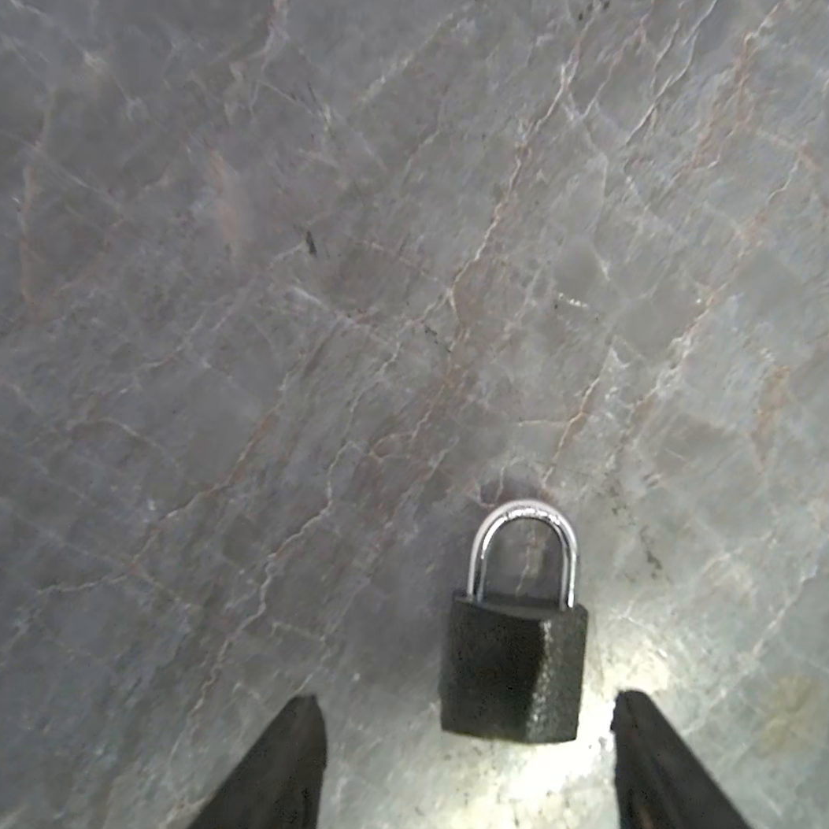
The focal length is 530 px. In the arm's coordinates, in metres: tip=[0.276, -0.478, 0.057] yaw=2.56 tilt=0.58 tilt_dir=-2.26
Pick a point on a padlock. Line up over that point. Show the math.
Padlock: at (515, 664)
Where the gripper would land: (446, 681)
Offset right in the picture ≈ 0.015 m
Offset up in the picture ≈ 0.004 m
Picture right, in the arm's axes = (cos(yaw), sin(yaw)) = (cos(2.56), sin(2.56)) = (-0.836, 0.549)
Picture up, in the arm's axes = (-sin(yaw), cos(yaw)) = (-0.549, -0.836)
Move = offset right × picture right + offset up × picture up = 0.015 × (-0.836, 0.549) + 0.004 × (-0.549, -0.836) = (-0.015, 0.005) m
New position = tip + move = (0.276, -0.478) + (-0.015, 0.005) = (0.261, -0.473) m
Length of the move = √((-0.015)² + 0.005²) = 0.016 m
Lined up before moving (within 0.02 m)? 0.016 < 0.02, so yes
